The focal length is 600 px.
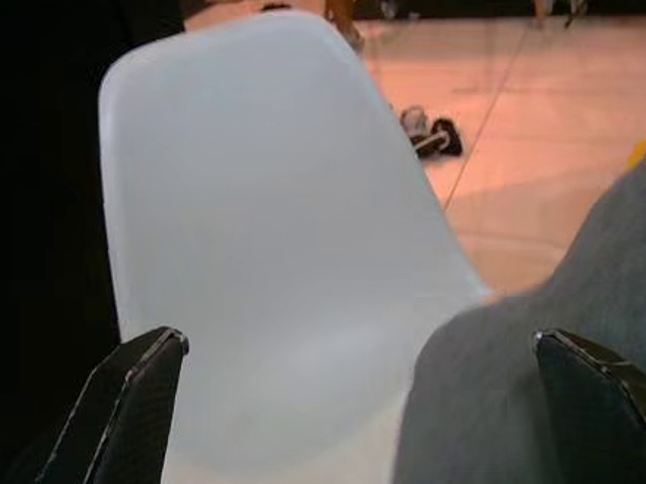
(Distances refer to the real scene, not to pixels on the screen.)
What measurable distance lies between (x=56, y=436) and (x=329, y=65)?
49.3 cm

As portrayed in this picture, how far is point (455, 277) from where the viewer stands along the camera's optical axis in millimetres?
598

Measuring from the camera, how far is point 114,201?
489 millimetres

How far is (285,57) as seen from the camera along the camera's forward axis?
20.44 inches

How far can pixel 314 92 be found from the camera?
532 millimetres

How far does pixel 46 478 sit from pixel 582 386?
3.04 inches

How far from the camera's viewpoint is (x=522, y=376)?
121 millimetres

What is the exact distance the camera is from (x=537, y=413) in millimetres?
113

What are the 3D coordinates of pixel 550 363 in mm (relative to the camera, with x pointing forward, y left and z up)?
(100, -39, -21)

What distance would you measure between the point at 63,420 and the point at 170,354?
2.4cm

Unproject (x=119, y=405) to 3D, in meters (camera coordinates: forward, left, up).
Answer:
(0.078, 0.027, -0.022)

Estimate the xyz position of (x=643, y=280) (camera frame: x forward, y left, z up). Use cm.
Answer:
(11.4, -6.2, -0.7)

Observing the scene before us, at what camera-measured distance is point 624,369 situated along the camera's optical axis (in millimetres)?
87

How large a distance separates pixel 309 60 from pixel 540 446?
46.3 centimetres

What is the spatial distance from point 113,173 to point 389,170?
0.815 ft

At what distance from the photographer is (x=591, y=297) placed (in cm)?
12.1

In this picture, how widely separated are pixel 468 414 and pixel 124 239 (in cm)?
40.9

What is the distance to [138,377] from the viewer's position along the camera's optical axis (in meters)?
0.084
